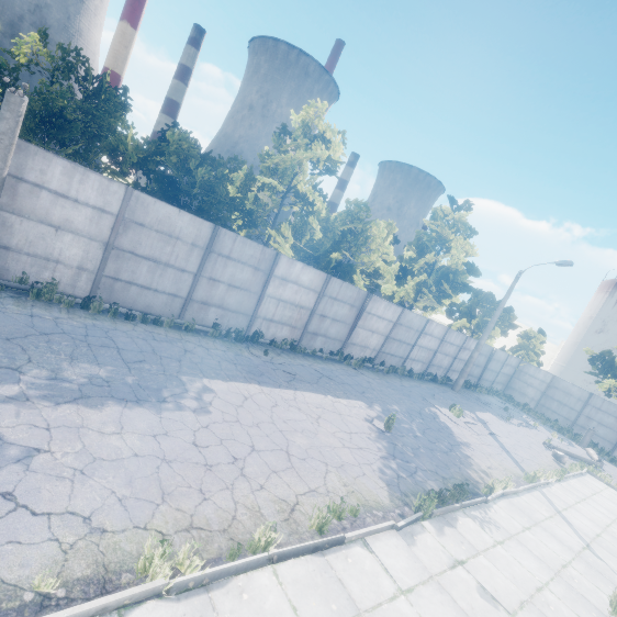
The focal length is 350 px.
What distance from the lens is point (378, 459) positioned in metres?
9.36

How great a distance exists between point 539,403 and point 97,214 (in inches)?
1418

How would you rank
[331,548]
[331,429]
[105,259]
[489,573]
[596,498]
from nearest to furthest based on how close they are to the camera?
[331,548] → [489,573] → [331,429] → [105,259] → [596,498]

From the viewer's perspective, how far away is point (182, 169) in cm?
1431

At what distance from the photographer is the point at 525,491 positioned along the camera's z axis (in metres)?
11.9

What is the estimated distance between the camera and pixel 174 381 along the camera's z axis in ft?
27.9

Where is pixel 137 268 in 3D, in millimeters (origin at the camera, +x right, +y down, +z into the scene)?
(-5537, -1293, 11329)

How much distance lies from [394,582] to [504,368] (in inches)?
1216

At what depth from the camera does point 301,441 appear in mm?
8453

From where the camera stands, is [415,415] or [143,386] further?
[415,415]

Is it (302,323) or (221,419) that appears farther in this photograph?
(302,323)

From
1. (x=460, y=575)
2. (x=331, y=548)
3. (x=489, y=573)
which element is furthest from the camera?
(x=489, y=573)

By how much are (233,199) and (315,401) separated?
365 inches

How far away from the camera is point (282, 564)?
4.94m

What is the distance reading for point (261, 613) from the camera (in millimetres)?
4165

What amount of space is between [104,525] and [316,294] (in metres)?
12.6

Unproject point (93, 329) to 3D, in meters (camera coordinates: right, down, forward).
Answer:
(-5.69, 0.57, 9.21)

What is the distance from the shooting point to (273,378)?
11615 millimetres

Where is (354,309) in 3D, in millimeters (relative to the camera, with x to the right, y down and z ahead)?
(2282, 36, 17753)

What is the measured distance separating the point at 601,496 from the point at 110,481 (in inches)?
772

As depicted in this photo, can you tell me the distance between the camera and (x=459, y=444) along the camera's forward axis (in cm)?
1364

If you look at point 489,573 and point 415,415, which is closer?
point 489,573

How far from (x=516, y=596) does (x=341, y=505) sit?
11.7 ft
